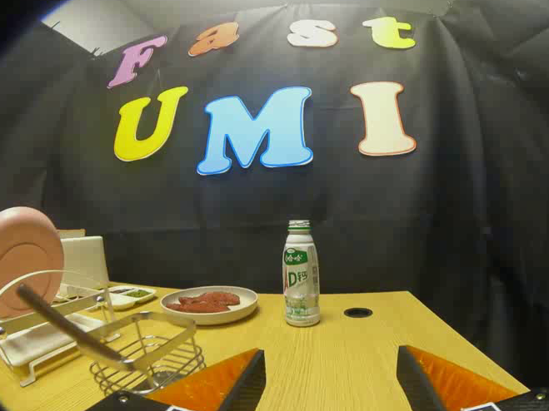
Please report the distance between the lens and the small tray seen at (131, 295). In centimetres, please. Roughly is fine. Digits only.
57
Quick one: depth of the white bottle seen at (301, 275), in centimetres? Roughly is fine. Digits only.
42
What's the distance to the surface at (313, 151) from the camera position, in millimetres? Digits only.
743
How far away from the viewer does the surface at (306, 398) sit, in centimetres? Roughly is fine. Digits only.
19
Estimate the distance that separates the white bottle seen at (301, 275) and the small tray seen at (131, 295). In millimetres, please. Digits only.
442
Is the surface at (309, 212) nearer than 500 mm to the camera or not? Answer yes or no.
No
